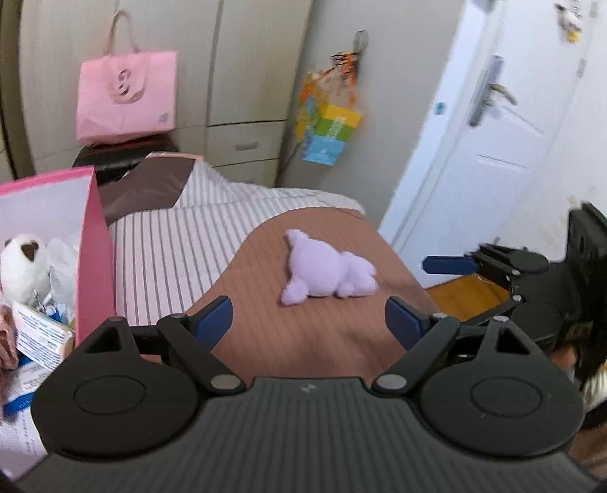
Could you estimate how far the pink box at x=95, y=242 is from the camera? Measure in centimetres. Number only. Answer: 20.1
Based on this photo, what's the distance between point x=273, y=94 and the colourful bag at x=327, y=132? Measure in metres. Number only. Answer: 0.429
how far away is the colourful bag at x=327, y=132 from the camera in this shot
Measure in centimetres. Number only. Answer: 75.3
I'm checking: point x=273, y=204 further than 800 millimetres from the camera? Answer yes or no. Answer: No.
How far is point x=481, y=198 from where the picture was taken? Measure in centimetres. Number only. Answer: 91.2
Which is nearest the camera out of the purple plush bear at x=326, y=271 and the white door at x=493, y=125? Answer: purple plush bear
